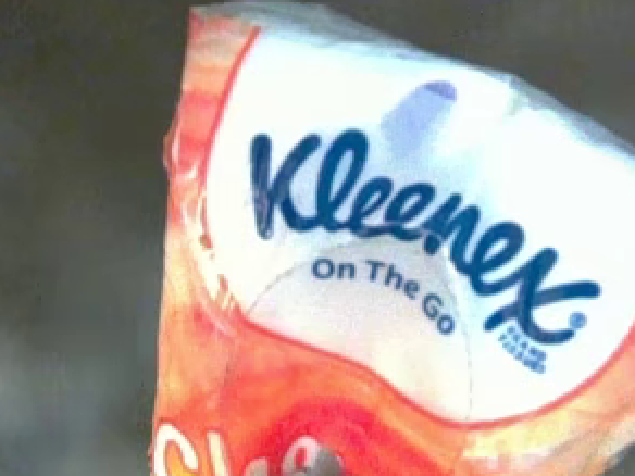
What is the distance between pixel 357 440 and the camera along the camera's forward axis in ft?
0.200

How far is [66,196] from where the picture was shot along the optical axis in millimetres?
141

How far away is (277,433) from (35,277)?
0.095 metres

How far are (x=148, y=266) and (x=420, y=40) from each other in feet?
0.236

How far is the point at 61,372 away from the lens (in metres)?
0.144

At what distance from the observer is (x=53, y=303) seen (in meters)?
0.143

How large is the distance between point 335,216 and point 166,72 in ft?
0.307

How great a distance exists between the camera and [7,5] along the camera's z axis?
0.136 m

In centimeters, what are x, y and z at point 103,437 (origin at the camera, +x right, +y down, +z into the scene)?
(-4.5, 4.2, 14.5)

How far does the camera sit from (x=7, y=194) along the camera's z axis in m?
0.140

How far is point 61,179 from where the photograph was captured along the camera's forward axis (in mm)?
141

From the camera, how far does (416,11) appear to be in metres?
0.146

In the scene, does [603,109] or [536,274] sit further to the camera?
[603,109]

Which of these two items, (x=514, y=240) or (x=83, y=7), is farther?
(x=83, y=7)

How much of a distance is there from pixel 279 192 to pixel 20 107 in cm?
9.9

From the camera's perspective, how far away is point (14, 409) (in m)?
0.143

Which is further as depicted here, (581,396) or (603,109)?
(603,109)

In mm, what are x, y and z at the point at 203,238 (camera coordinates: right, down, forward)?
(-10, 0, 63)

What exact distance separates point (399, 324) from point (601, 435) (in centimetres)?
1.9

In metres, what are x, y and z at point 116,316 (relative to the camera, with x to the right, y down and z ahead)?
(-0.041, 0.016, 0.144)
